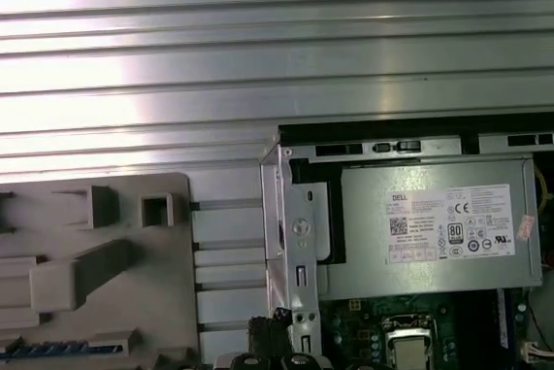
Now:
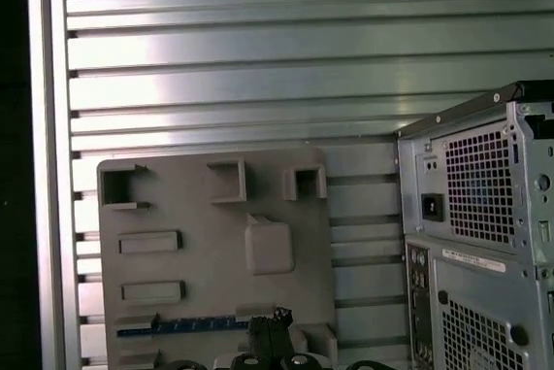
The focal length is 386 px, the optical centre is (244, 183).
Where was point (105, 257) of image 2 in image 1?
out of view
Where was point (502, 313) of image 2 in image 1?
hidden
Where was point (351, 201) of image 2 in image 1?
[217, 226]
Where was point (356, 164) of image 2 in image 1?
[222, 189]
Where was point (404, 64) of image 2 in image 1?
[272, 89]
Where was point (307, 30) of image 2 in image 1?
[174, 55]
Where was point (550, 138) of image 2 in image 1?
[310, 182]
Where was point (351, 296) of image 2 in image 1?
[216, 321]
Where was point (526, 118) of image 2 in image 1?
[290, 162]
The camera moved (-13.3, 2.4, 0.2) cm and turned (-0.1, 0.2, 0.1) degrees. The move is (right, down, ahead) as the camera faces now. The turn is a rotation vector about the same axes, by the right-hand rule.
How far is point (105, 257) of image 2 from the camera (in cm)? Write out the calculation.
Match in image 1: out of view, so can't triangulate
Depth ≈ 36.3 cm
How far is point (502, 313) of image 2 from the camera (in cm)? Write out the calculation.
Match in image 1: hidden, so can't triangulate
Depth ≈ 23.3 cm
